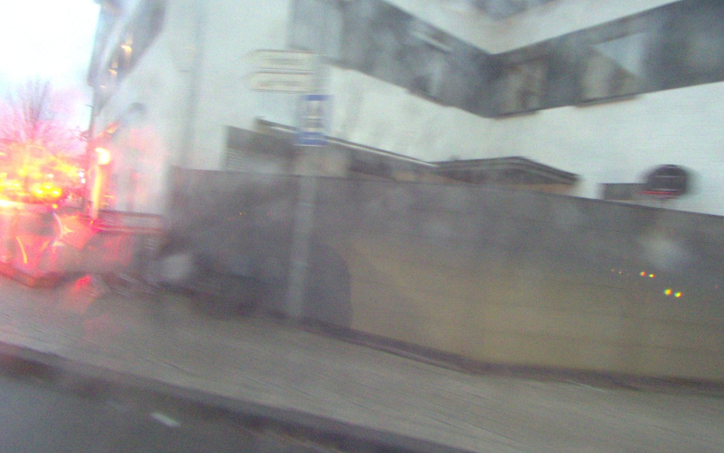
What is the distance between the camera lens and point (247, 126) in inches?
335

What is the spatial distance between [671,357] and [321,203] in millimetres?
4493

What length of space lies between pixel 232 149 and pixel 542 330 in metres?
6.14

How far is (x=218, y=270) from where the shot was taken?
6982mm

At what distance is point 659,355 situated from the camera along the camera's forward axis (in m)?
4.94

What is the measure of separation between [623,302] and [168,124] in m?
7.23

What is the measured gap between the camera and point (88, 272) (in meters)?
7.38

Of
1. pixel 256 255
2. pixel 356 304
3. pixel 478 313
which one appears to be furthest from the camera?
pixel 256 255

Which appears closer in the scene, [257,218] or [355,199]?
[355,199]

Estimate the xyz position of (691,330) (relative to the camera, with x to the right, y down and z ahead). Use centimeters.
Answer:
(376, 114, 495)

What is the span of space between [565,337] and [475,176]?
7626mm

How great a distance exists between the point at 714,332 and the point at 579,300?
1696 mm

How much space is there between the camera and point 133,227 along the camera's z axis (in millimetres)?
7147

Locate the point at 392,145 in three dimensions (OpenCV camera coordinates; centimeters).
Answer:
(70, -180, 1042)

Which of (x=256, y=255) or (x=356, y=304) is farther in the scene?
(x=256, y=255)

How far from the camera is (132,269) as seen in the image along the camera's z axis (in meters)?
7.37

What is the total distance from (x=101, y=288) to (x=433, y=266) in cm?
518

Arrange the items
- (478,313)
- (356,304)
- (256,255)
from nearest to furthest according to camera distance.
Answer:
(478,313)
(356,304)
(256,255)

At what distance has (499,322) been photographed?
15.8 ft

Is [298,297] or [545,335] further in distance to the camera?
[298,297]

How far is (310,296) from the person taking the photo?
19.5 feet

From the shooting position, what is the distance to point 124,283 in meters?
7.52

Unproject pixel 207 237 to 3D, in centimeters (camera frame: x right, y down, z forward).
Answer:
(-240, 16, 721)
